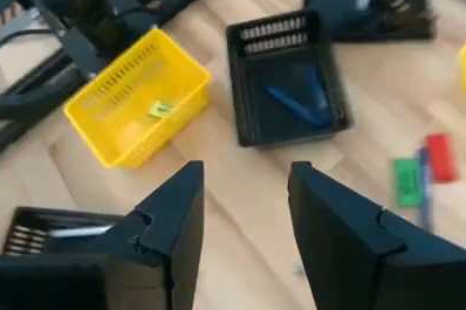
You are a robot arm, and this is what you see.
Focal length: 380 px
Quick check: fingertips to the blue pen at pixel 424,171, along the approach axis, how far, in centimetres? ~23.4 centimetres
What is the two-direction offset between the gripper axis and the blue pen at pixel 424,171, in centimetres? Right 19.7 centimetres and down 13.1 centimetres
